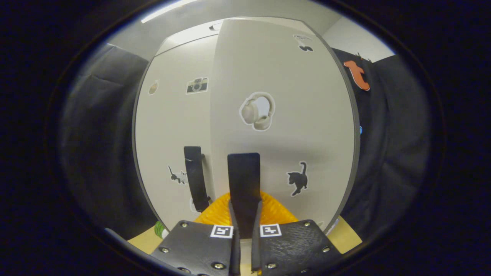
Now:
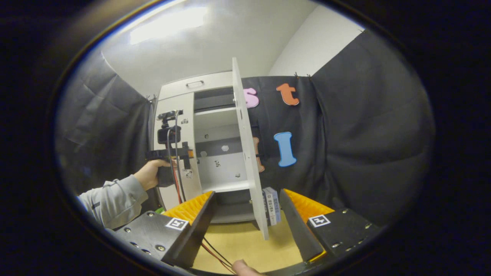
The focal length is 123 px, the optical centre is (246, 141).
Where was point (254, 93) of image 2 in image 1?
hidden
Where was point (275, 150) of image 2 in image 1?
hidden
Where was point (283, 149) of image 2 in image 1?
hidden
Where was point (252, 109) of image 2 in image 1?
hidden
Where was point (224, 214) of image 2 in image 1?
hidden
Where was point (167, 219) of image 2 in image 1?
on the gripper
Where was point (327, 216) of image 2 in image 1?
on the gripper
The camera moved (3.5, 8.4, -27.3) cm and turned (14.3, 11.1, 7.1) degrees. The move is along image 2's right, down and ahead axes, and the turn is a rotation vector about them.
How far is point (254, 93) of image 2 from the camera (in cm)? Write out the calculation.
Same point in image 1: hidden, so can't triangulate
Estimated depth ≈ 107.6 cm
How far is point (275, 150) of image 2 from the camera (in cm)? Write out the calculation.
Same point in image 1: hidden, so can't triangulate
Estimated depth ≈ 99.4 cm
